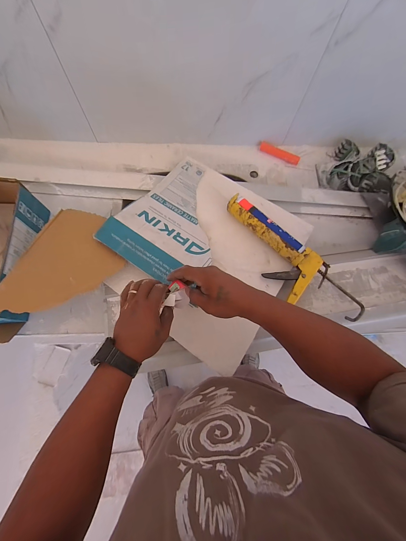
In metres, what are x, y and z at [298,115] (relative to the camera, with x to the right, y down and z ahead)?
(0.276, -0.451, 0.648)

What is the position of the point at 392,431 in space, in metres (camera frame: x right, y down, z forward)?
(0.199, 0.169, 0.234)

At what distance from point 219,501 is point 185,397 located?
197mm

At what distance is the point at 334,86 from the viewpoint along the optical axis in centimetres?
88.3

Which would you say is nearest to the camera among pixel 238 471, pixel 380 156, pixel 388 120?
pixel 238 471

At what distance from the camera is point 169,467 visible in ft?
0.82

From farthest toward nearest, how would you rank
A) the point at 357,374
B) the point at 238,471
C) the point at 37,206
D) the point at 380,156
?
the point at 380,156 > the point at 37,206 > the point at 357,374 > the point at 238,471

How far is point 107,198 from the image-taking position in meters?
0.66

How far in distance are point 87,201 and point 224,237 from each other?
418mm

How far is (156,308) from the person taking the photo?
0.37 m

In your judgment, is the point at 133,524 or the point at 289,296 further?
the point at 289,296

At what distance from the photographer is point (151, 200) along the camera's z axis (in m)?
0.60

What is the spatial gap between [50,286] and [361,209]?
0.84 m

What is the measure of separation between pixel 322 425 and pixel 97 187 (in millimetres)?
734

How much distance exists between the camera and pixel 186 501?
21.1 centimetres

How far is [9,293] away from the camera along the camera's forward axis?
0.43 m

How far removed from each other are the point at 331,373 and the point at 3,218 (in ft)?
2.49

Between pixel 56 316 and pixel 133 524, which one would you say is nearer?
pixel 133 524

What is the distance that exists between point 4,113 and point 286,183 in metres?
0.84

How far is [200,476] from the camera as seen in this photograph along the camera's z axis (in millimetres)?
235

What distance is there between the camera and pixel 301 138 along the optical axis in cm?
72.6

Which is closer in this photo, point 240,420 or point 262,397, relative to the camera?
point 240,420

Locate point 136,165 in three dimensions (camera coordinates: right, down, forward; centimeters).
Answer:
(-20.8, -33.0, 70.2)
